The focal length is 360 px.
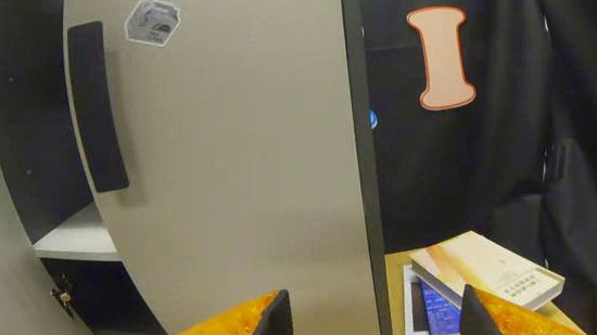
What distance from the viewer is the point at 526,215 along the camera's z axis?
0.79 m

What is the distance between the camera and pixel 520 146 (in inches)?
30.36

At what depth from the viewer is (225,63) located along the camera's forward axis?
25.9 centimetres

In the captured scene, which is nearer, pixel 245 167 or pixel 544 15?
pixel 245 167

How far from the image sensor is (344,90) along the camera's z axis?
27.8 cm

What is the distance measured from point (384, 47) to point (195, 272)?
666mm

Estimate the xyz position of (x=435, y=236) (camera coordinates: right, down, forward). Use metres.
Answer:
(0.356, 0.215, 0.847)

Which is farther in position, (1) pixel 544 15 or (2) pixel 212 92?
(1) pixel 544 15

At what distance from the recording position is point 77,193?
0.54 meters

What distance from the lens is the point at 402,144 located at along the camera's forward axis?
78.0 cm

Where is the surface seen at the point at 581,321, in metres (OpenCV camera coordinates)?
(0.736, 0.512, 0.619)

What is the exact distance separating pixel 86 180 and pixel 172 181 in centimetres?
42.8

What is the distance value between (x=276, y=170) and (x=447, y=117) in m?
0.63

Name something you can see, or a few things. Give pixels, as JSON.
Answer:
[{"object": "shoe cabinet", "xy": [36, 35]}]

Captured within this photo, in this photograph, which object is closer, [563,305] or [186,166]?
[186,166]

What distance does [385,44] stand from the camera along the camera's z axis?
727 mm

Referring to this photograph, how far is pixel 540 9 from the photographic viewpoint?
0.67 metres

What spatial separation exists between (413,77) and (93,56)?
2.288 feet
